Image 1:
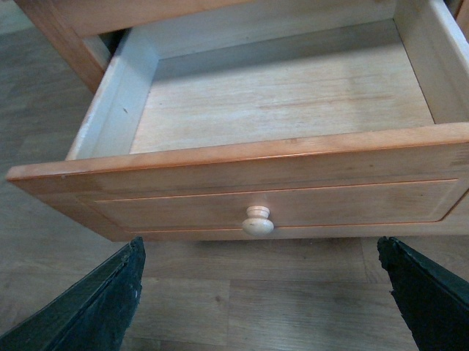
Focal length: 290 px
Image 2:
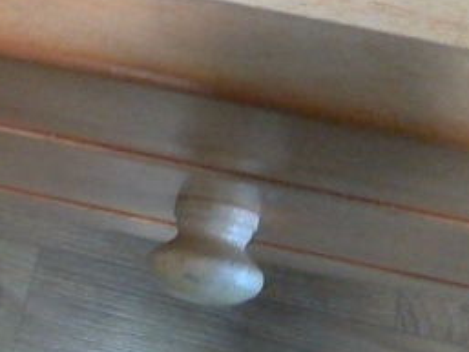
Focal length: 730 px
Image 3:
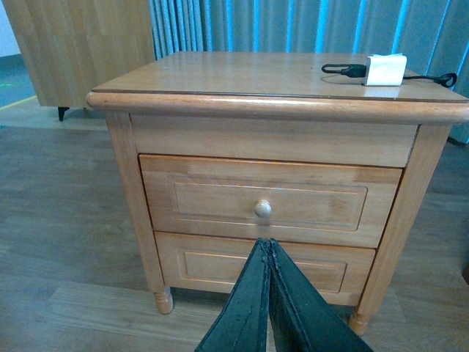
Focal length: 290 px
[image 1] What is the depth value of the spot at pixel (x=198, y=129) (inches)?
About 13.6 in
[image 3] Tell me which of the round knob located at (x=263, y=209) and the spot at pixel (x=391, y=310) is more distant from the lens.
The spot at pixel (x=391, y=310)
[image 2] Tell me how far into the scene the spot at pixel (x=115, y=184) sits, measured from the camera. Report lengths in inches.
About 6.1 in
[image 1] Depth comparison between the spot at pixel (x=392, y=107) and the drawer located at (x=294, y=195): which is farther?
The spot at pixel (x=392, y=107)
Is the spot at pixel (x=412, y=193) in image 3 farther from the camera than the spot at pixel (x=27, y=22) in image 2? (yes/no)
Yes
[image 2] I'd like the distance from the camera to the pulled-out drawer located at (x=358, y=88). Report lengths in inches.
About 3.5 in
